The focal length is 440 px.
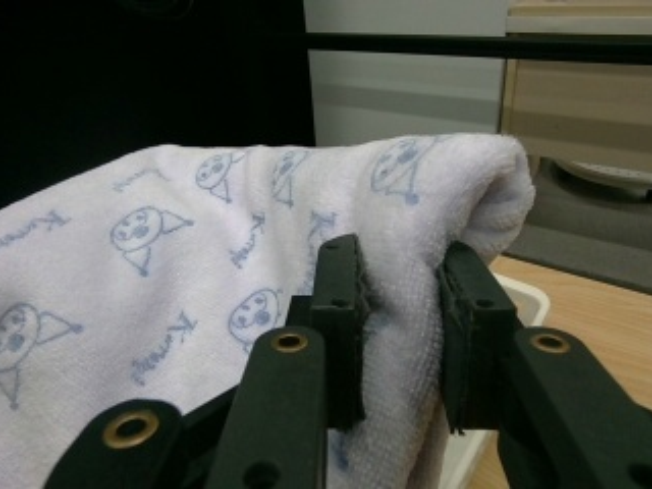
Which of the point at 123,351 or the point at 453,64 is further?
the point at 453,64

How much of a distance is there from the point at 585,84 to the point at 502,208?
128.7 cm

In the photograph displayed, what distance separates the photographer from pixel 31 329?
129mm

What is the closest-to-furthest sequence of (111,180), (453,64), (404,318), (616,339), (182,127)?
(404,318) < (111,180) < (616,339) < (182,127) < (453,64)

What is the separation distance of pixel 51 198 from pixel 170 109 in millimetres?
1039

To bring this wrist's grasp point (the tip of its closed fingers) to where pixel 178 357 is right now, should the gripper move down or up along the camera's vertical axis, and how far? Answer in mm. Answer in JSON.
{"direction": "down", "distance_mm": 23}

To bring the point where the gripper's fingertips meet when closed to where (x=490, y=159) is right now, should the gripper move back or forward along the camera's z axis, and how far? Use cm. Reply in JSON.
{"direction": "back", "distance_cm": 1.9}

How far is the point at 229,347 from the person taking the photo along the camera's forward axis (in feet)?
0.41

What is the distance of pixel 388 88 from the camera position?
141.6 centimetres

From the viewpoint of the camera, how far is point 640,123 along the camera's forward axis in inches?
43.86

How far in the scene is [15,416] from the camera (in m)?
0.11

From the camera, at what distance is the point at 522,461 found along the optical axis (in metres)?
0.07

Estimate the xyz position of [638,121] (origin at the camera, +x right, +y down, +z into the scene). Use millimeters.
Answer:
(828, -327, 1114)

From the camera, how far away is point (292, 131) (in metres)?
1.46

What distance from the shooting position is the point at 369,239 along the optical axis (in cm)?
10.2

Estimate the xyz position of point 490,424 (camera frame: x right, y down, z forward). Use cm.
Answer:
(3.0, 3.3, 8.0)

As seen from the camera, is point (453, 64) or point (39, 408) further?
point (453, 64)

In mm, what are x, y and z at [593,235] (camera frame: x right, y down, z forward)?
(906, -31, 1436)

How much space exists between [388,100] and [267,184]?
4.480 ft

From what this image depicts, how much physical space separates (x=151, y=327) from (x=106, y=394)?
2.3cm

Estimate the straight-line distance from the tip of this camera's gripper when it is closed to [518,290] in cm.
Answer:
24.3

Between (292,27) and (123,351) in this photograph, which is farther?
(292,27)

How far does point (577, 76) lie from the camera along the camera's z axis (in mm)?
1141

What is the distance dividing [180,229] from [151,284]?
0.03 meters

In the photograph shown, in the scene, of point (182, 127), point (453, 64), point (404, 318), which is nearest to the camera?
point (404, 318)

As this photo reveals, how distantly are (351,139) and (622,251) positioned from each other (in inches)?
38.27

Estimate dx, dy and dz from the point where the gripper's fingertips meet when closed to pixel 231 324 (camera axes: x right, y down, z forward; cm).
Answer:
(-4.3, 1.5, 2.0)
